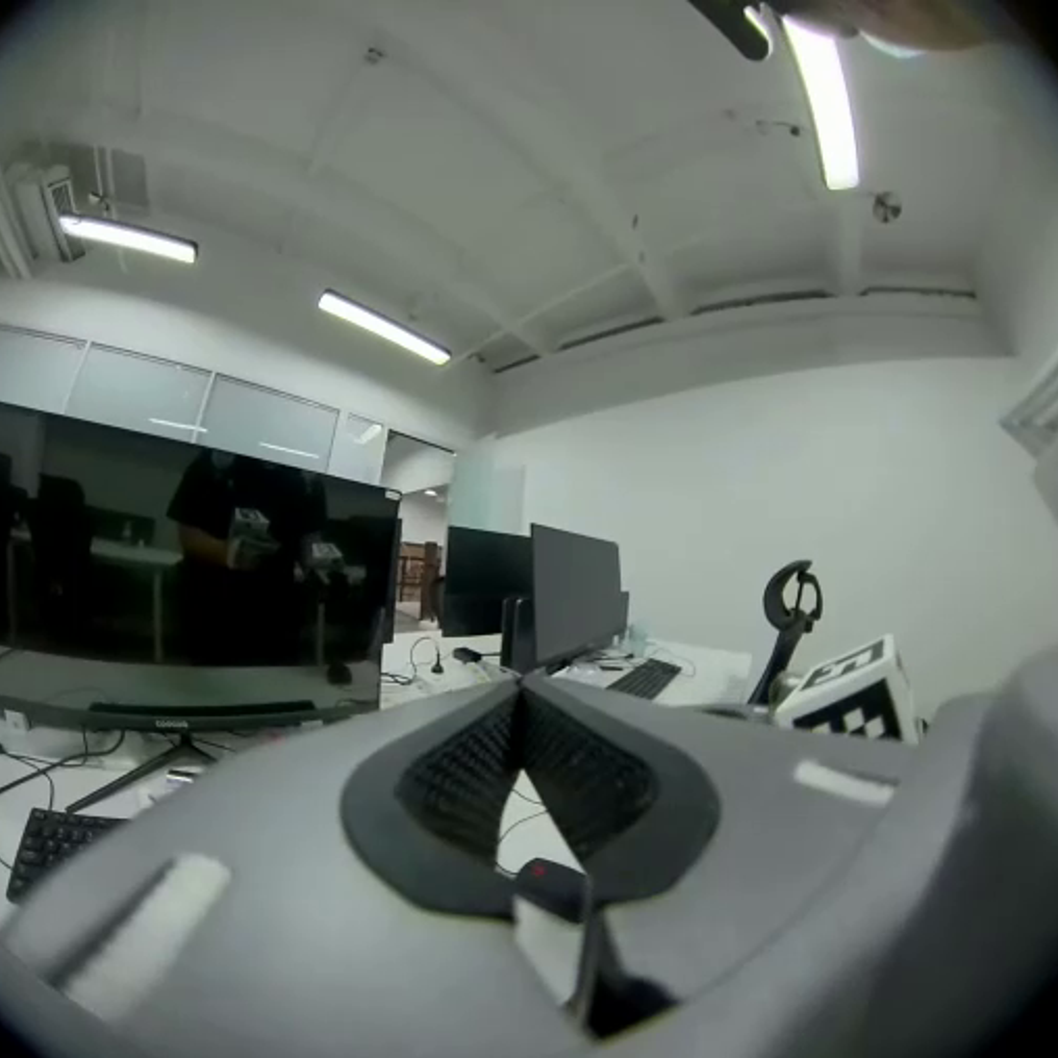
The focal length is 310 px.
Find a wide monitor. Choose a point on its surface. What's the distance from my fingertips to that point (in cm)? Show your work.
Where the fingertips would meet: pixel (527, 674), depth ~ 11.0 cm
Wide monitor: pixel (490, 567), depth ~ 106.7 cm
Forward = object depth - fingertip depth = 106.7 - 11.0 = 95.7 cm
Right of the fingertips ~ -6.2 cm
Down from the fingertips ~ 7.6 cm
Distance = sqrt(forward**2 + right**2 + down**2) = sqrt(95.7**2 + (-6.2)**2 + 7.6**2) = 96.2 cm
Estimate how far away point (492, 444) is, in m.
3.00
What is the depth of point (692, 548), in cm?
202.9
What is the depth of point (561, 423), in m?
2.92
